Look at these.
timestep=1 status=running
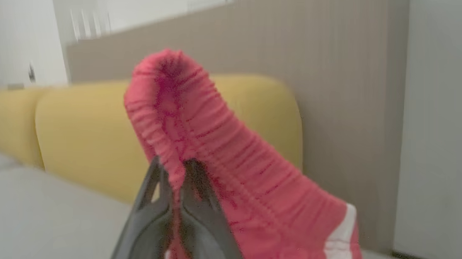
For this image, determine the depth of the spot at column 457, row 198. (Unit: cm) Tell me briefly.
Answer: About 97.5 centimetres from the camera.
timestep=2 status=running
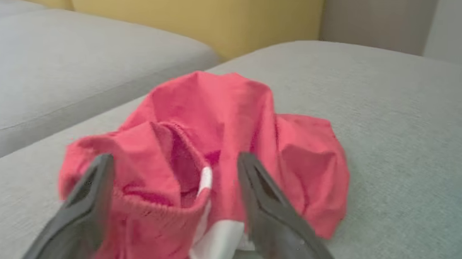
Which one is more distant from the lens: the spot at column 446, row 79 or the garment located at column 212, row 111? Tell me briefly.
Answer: My answer is the spot at column 446, row 79.
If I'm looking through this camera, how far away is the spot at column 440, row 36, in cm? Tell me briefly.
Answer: 99.4 centimetres from the camera.
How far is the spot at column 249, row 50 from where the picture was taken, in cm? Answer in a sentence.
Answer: The camera is 75.9 centimetres from the spot at column 249, row 50.
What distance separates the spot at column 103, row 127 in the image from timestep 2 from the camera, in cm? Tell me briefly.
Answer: Close to 34.0 centimetres.
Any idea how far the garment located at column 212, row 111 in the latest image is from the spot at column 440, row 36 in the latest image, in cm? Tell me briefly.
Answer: Around 100.5 centimetres.
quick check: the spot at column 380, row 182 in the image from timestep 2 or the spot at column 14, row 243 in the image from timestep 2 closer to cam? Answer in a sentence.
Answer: The spot at column 14, row 243 in the image from timestep 2 is closer.
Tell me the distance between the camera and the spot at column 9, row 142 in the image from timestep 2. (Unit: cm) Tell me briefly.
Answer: I'd say 43.7 centimetres.
